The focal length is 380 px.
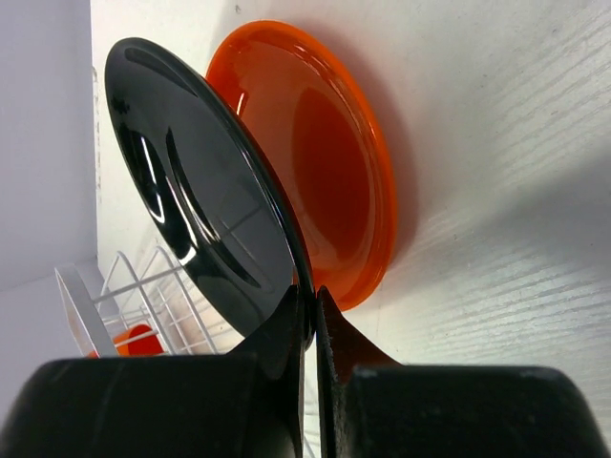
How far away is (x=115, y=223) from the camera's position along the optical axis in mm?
599

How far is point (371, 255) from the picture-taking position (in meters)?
0.174

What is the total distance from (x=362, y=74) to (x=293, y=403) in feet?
0.427

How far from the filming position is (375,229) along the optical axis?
16.7cm

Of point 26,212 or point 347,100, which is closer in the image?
point 347,100

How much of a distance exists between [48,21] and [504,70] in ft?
1.418

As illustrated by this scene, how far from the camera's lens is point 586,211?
0.112 metres

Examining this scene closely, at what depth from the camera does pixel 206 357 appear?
35 mm

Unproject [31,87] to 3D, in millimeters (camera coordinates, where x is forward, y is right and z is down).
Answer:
(416, -315, -166)

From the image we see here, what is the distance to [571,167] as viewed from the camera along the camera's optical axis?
0.111 metres

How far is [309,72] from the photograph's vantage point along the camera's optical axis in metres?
0.161

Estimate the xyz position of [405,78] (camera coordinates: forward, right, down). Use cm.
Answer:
(14.1, 3.5, -5.9)

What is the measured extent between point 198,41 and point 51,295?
91.5 cm

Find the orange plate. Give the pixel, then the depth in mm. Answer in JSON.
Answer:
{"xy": [339, 163], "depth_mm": 173}

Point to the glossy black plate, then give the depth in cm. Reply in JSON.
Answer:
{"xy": [200, 191], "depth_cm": 18.6}

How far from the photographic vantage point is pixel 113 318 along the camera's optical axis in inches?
35.85

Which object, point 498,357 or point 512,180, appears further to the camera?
point 498,357

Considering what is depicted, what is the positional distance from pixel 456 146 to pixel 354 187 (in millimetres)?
50

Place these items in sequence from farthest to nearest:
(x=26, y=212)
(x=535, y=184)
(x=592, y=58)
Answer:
(x=26, y=212)
(x=535, y=184)
(x=592, y=58)
